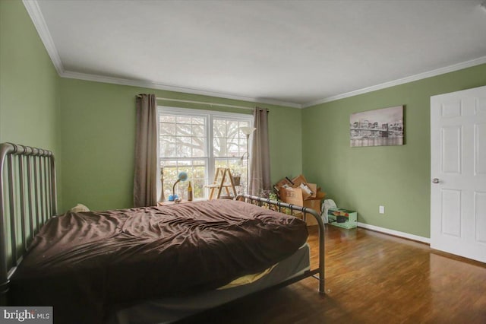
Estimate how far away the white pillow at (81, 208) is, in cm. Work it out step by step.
Edge pixels: (69, 210), (89, 209)
Real span: about 24.3 cm
Span in pixels = sqrt((89 - 69)^2 + (210 - 209)^2) = 20 px
Focal length: about 240 px
Depth = focal length * real span / span in pixels = 240 * 24.3 / 20 = 291.6 cm
